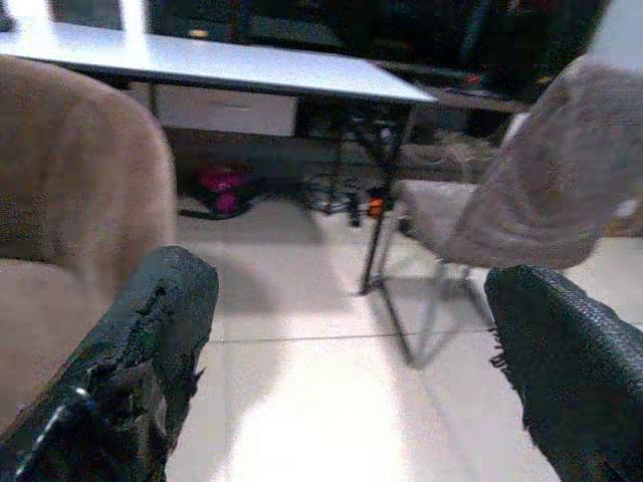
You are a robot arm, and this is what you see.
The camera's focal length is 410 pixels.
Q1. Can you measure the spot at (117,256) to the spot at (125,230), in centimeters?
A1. The distance is about 4.0cm.

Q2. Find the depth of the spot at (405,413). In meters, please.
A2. Approximately 1.008m.

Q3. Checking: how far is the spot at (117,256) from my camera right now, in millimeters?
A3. The spot at (117,256) sits about 602mm away.

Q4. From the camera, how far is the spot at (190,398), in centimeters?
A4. I'd estimate 7.9cm.

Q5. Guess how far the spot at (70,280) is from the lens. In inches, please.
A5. 30.1in from the camera.

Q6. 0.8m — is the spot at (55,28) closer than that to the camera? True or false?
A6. false

